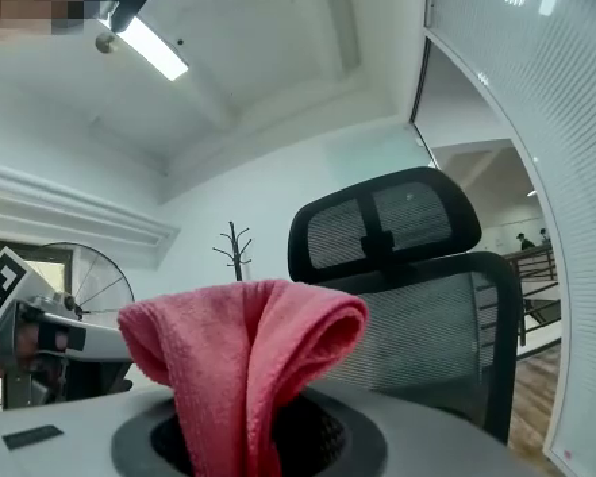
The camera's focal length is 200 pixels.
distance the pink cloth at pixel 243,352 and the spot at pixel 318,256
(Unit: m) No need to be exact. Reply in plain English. Measured in 3D, the distance from the pink cloth at pixel 243,352 to the spot at pixel 318,256 is 0.4 m.
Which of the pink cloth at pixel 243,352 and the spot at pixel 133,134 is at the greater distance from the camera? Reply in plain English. Checking the pink cloth at pixel 243,352 against the spot at pixel 133,134, the farther from the camera turns out to be the spot at pixel 133,134.
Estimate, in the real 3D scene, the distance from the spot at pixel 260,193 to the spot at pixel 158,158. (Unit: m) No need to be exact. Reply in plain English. The 3D distance between the spot at pixel 260,193 and the spot at pixel 158,158 comes to 1.9 m.
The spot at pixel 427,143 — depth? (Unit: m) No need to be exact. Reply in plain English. Looking through the camera, the spot at pixel 427,143 is about 1.7 m away.
